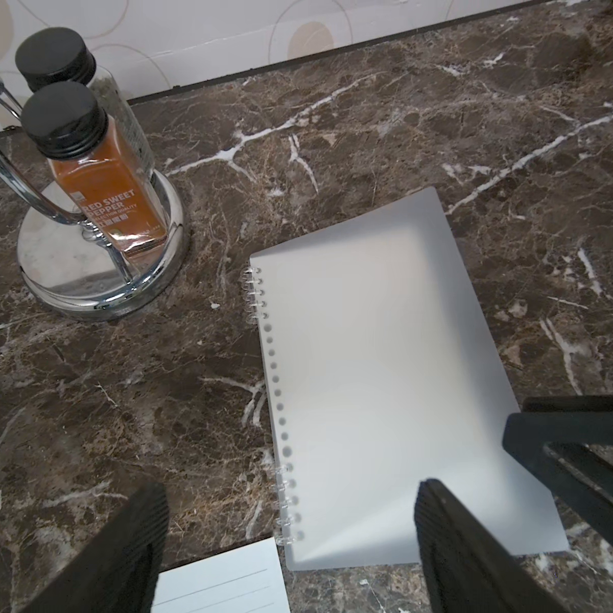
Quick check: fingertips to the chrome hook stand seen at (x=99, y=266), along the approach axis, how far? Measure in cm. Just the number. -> 20.0
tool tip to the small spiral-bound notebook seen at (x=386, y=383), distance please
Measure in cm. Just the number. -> 17.6
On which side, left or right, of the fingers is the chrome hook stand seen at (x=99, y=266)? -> left
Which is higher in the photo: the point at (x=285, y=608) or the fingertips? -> the fingertips
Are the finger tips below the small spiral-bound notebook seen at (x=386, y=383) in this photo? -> yes
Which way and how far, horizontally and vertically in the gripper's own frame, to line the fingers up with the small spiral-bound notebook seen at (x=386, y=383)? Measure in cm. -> 7.3 right / 7.5 down
